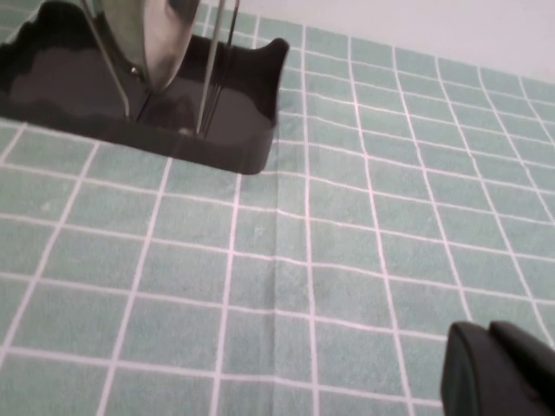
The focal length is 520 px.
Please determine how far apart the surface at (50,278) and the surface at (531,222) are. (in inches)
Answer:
12.6 in
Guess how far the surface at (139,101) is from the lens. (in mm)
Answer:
381 mm
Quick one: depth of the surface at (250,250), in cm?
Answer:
30.2 cm
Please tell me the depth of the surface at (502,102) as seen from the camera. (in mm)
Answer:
508 mm
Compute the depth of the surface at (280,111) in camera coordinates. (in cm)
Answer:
41.1 cm
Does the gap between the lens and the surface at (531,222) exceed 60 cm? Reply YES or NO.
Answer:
NO
